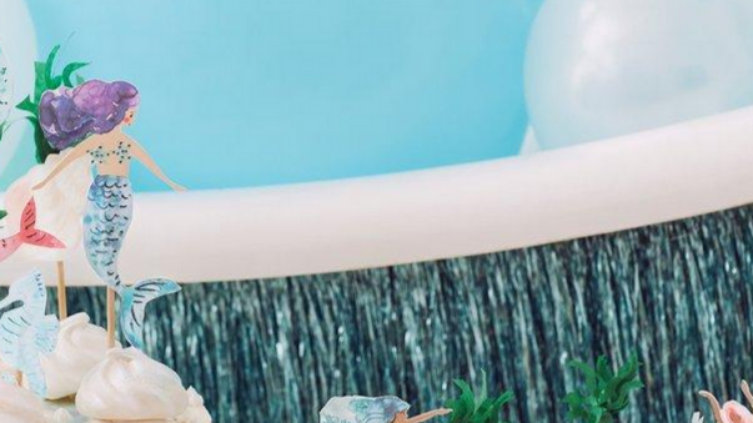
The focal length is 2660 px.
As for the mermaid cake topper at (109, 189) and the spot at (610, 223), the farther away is the spot at (610, 223).
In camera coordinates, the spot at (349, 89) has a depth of 156 centimeters.
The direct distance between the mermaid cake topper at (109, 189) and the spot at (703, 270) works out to 54 centimeters.
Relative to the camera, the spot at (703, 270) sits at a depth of 154 centimeters.
